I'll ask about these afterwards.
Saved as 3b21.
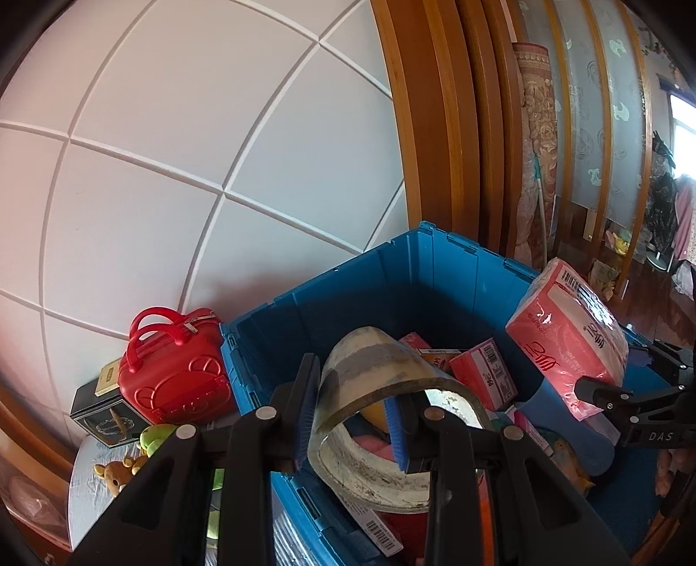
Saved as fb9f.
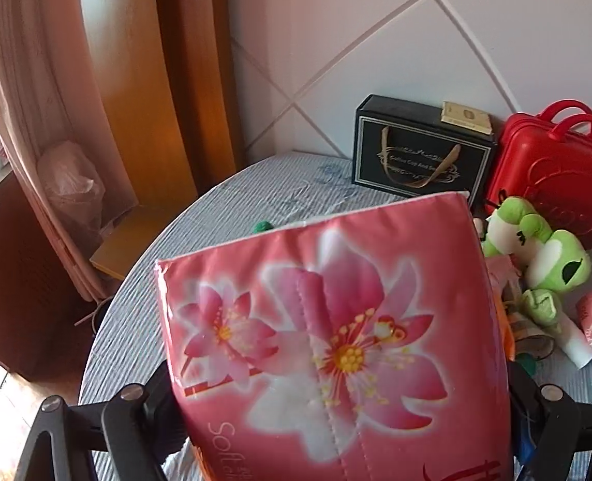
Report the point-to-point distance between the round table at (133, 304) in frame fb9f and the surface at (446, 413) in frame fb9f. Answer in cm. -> Straight line: 56.1 centimeters.
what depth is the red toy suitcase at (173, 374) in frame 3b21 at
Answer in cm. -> I'd estimate 43.6 centimeters.
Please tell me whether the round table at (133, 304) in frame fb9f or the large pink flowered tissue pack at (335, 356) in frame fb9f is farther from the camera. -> It would be the round table.
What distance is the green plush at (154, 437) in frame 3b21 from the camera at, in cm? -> Close to 38.1 centimeters.
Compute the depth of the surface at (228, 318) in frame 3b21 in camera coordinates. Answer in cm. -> That's 64.3 centimeters.
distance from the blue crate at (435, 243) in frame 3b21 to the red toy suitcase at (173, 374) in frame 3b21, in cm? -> Estimated: 56.8 centimeters.
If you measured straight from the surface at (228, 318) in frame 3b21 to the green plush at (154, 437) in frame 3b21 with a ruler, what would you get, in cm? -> The distance is about 36.1 centimeters.
